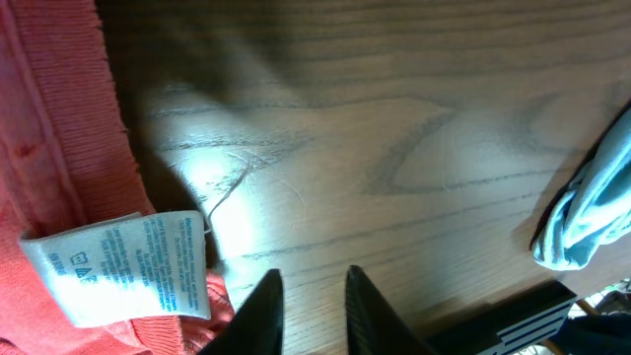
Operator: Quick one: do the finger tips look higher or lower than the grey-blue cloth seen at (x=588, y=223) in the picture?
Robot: Lower.
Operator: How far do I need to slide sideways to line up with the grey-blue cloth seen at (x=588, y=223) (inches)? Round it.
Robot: Right: 8 in.
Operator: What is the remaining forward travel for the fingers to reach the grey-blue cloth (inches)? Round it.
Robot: ~5 in.
